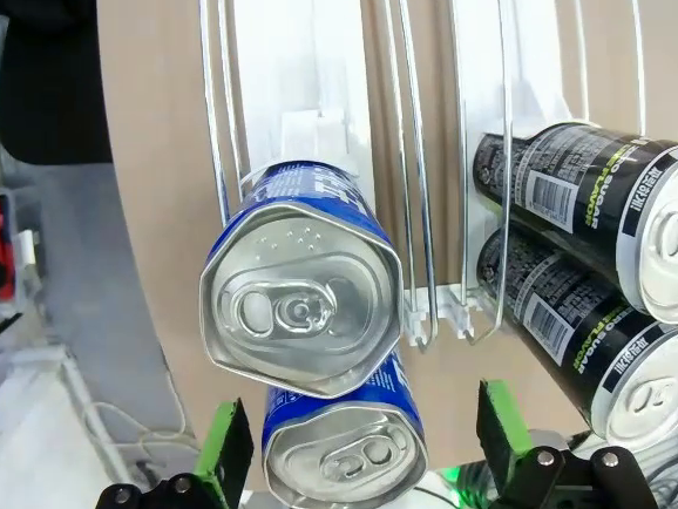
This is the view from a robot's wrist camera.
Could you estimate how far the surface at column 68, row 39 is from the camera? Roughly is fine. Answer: The surface at column 68, row 39 sits about 0.59 meters away.
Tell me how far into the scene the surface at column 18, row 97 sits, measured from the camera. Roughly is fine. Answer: The camera is 0.62 meters from the surface at column 18, row 97.
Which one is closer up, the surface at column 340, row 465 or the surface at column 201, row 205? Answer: Should be the surface at column 340, row 465.
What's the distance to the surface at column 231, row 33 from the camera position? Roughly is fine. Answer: It's roughly 0.20 meters from the lens.
